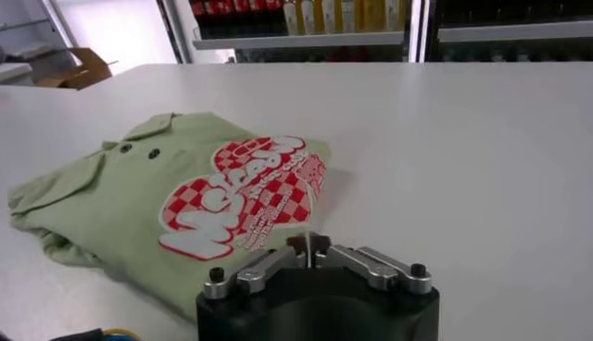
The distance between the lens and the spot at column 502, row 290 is 8.1 inches.
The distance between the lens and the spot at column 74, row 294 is 9.6 inches.
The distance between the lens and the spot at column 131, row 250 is 9.3 inches.
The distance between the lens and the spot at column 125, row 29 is 91.2 inches.
